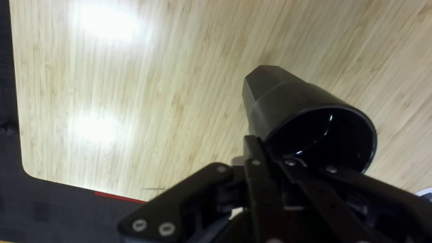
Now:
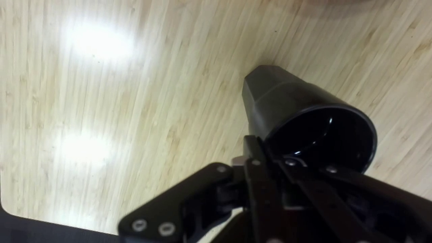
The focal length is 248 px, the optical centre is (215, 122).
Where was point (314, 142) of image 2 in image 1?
moved
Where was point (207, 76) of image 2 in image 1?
[208, 42]
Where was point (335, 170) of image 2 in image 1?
on the gripper
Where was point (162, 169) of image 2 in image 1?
[168, 135]
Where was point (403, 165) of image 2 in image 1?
[404, 133]
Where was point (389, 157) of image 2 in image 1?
[390, 124]
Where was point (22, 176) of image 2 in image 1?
[40, 141]
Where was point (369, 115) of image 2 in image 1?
[370, 81]
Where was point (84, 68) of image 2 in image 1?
[92, 35]
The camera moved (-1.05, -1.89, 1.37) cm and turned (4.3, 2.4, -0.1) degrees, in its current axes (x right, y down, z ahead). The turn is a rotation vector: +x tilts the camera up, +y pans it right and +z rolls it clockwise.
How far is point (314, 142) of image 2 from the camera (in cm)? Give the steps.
In image 1: it moved, so can't triangulate
Estimated depth ≈ 20.8 cm
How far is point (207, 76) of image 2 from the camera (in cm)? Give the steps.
In image 1: (208, 42)
Lens distortion: small
Corrected for the turn = (208, 42) rotated by (-4.3, -2.4, 0.1) degrees = (198, 62)
Shift in y = 62 - 76 = -14 px
Pixels from centre = 62 - 122 = -60 px
Depth = (focal length · move down - pixels from centre · move ahead) / shift = (248 · (-1.89) - (-60) · 1.37) / (-14) = (-468.72 - (-82.2)) / (-14) = -386.52 / (-14) = 27.6 cm
